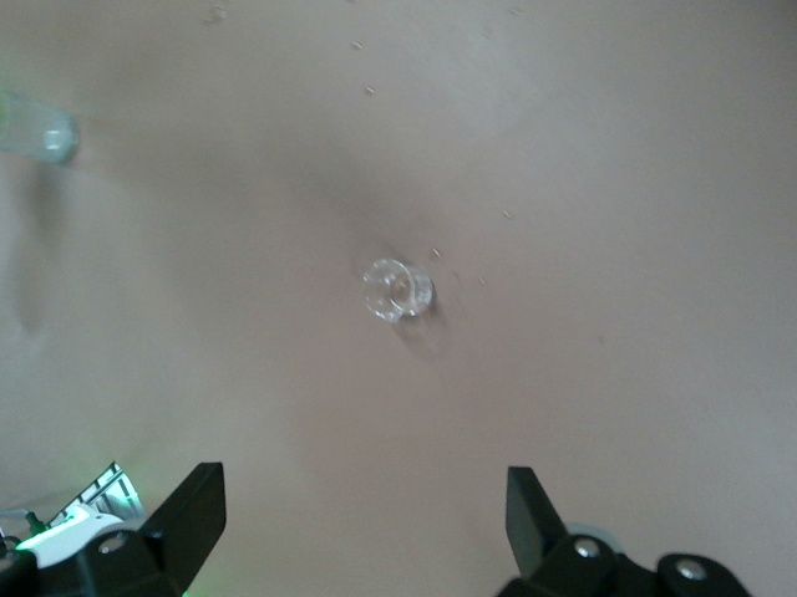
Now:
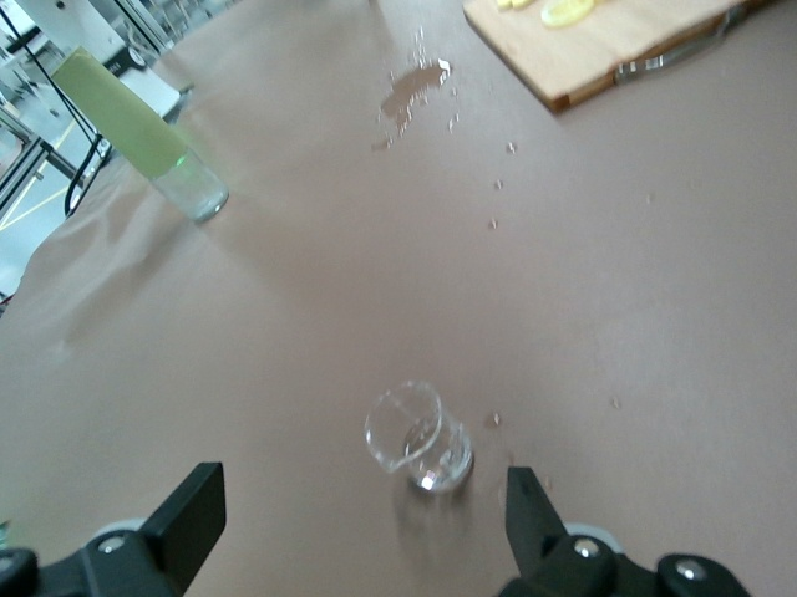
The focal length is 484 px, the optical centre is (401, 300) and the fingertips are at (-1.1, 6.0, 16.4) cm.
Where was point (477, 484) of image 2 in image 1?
[441, 298]
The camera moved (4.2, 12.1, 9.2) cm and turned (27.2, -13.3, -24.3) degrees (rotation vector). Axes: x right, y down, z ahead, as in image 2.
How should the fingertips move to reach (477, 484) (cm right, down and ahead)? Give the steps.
In image 1: (441, 298)
Lens distortion: small
Corrected for the turn = (441, 298) rotated by (-27.2, 13.3, 24.3) degrees = (512, 594)
Parallax in y = 594 - 484 = 110 px
Pixels from centre = 594 - 300 = 294 px
Depth = (focal length · move down - pixels from centre · move ahead) / parallax = (484 · 12.1 - 294 · 9.2) / 110 = (5856.4 - 2704.8) / 110 = 3151.6 / 110 = 28.7 cm
Right of the camera = (x - centre x) · depth / focal length = (477 - 401) · 28.7 / 484 = 4.5 cm
Down from the camera = (y - centre y) · depth / focal length = (484 - 300) · 28.7 / 484 = 10.9 cm
Offset = (right, down, depth) - fingertips = (4.5, 10.9, 28.7) - (-1.1, 6.0, 16.4) = (5.6, 4.9, 12.3) cm
If I closed now, would that point be between the fingertips? no
